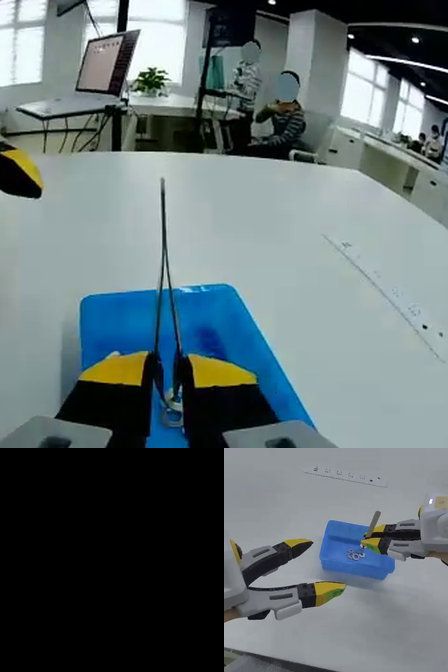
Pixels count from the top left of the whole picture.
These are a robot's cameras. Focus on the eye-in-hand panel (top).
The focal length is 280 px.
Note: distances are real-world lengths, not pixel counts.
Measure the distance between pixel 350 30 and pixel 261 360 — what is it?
546.8cm

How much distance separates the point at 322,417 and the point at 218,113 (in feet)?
7.38

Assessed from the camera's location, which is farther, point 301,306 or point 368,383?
point 301,306

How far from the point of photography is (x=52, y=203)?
0.39 metres

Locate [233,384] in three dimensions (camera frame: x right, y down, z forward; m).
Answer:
(0.005, 0.053, 0.083)

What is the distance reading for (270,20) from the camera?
3893 millimetres

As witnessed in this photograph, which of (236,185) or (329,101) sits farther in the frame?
(329,101)

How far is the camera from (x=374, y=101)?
4814 mm

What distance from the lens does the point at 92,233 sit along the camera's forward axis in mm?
343

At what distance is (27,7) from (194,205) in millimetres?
4822

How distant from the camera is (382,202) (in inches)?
29.41

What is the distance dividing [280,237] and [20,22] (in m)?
4.90

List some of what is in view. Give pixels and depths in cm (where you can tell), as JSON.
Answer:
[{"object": "tweezers", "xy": [165, 265]}, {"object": "container", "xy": [202, 330], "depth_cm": 23.3}]

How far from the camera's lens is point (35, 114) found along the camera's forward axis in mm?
582

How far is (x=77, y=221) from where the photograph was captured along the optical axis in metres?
0.36

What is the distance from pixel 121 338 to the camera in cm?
20.1

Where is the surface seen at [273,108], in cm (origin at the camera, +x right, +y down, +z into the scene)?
(43.5, -94.5, 216.8)

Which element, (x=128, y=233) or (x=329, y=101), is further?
(x=329, y=101)
